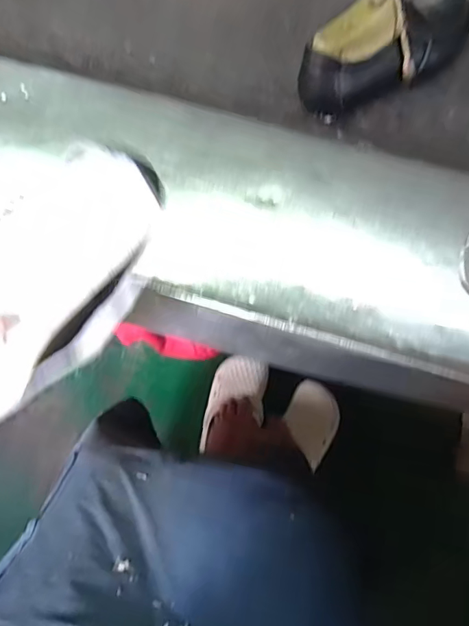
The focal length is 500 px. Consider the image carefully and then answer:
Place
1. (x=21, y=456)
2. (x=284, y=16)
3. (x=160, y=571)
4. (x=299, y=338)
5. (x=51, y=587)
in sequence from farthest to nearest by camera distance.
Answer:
(x=21, y=456) → (x=284, y=16) → (x=160, y=571) → (x=51, y=587) → (x=299, y=338)

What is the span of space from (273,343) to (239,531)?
0.234 metres

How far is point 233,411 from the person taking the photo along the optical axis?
3.173ft

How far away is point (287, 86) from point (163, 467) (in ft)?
1.574

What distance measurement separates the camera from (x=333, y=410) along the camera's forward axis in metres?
1.030

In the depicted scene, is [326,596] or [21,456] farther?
[21,456]

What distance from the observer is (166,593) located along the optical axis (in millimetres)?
517

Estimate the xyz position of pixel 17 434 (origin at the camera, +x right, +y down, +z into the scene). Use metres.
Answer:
(-0.443, 0.248, 1.020)

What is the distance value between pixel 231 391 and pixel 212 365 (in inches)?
3.66

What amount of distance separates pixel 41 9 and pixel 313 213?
480 millimetres

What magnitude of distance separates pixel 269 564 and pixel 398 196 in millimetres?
392

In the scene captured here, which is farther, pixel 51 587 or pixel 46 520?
pixel 46 520

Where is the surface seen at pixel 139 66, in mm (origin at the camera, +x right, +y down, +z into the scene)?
(-117, -302, 613)

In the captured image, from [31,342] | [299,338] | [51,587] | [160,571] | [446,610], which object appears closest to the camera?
[31,342]

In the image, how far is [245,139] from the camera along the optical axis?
52.2 cm

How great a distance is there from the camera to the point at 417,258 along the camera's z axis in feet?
1.506

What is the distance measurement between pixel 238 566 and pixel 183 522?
0.076 m

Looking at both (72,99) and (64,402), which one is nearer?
(72,99)

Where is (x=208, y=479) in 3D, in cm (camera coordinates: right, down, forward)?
(-2.9, 19.0, 57.0)

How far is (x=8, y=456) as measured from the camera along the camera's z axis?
1.010 metres

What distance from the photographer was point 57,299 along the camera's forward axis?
0.339m

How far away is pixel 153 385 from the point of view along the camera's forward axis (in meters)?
1.092

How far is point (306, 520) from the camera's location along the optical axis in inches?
21.01
